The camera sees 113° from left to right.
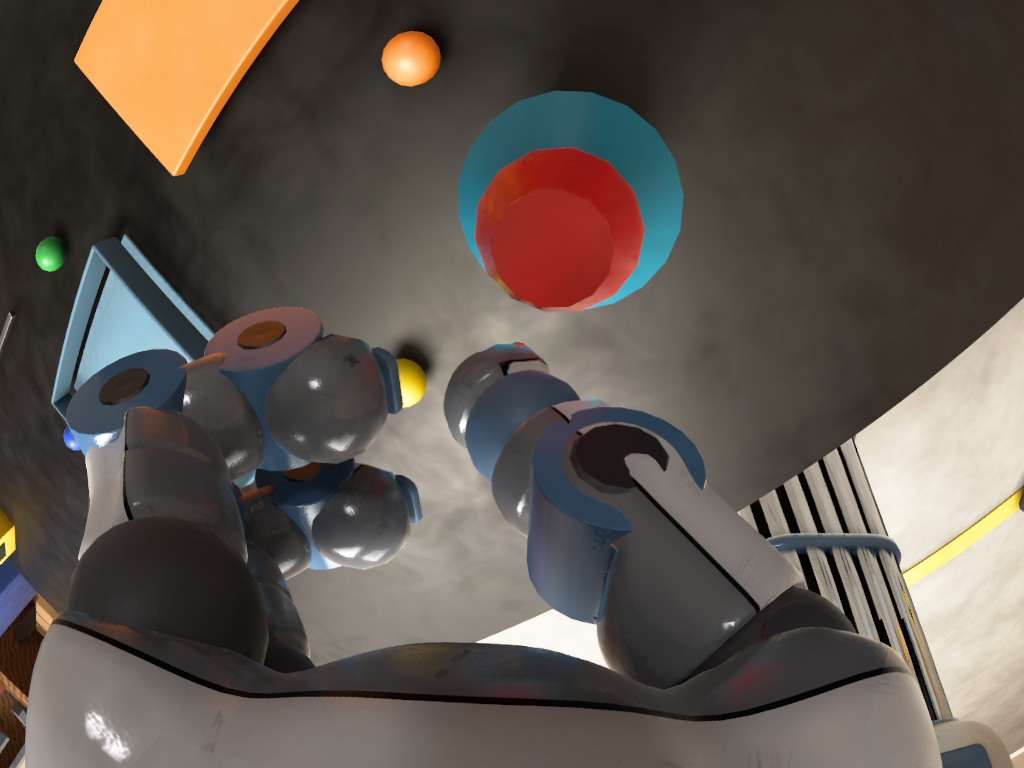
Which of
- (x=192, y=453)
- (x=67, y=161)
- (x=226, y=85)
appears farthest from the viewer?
(x=67, y=161)

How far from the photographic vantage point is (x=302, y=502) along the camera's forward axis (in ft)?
0.29

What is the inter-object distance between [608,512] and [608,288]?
2.12 inches

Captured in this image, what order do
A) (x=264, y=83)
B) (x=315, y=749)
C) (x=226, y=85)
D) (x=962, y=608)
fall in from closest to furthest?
1. (x=315, y=749)
2. (x=226, y=85)
3. (x=264, y=83)
4. (x=962, y=608)

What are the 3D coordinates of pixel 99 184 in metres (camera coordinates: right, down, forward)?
(-0.339, -0.164, 0.311)

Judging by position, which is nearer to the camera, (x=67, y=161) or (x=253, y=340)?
(x=253, y=340)

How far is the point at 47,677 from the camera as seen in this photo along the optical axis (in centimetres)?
2.7

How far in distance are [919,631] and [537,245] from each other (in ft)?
2.68

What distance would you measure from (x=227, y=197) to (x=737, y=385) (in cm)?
36.4

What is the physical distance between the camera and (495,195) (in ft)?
0.33

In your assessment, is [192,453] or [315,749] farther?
[192,453]

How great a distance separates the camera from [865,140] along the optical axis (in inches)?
9.02

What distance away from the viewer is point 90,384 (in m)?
0.07

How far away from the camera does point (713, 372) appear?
312 millimetres

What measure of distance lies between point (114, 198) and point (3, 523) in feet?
2.72

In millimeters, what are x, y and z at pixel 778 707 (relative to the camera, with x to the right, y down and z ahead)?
(23, 28, 35)

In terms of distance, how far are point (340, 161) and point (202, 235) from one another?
12.8 cm

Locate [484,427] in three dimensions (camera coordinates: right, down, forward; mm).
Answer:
(-5, 8, 91)

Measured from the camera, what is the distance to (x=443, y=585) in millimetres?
444

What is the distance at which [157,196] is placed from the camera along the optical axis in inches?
12.24

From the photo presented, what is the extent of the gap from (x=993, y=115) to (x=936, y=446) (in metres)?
1.40

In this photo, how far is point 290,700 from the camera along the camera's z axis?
0.03 metres
